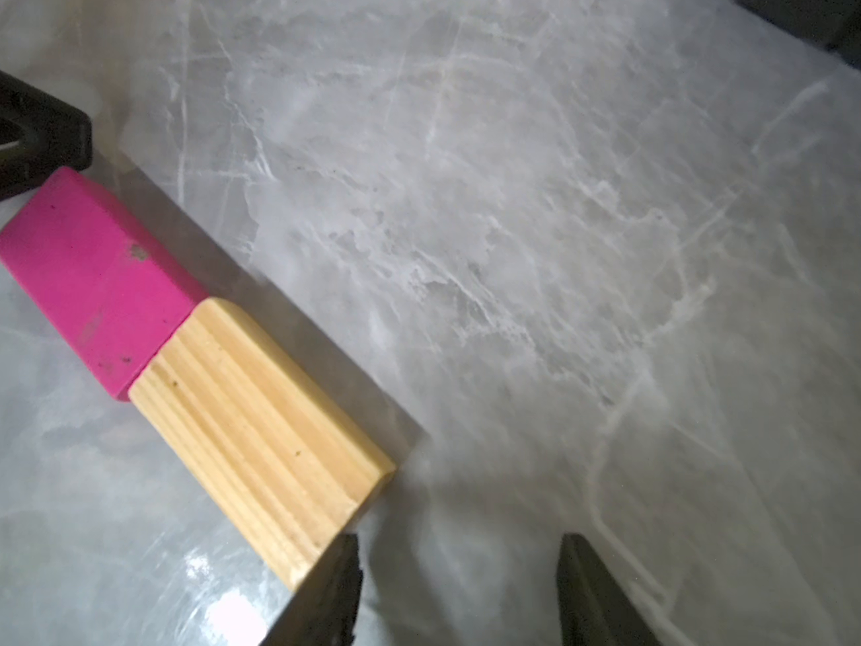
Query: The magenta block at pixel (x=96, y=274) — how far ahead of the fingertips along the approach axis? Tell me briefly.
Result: 4.1 centimetres from the fingertips.
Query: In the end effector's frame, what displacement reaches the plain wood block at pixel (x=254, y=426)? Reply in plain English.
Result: 4.7 centimetres to the left, 2.1 centimetres up and 1.5 centimetres forward, gripper frame.
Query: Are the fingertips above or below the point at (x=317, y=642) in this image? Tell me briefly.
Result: The fingertips appear above the point at (x=317, y=642) in the image.
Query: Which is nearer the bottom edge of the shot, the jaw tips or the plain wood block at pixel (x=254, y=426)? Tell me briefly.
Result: The jaw tips are closer to the bottom edge than the plain wood block at pixel (x=254, y=426).
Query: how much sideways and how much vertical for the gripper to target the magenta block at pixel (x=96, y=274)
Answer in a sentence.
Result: Translate 9.3 centimetres to the left and 4.4 centimetres up.
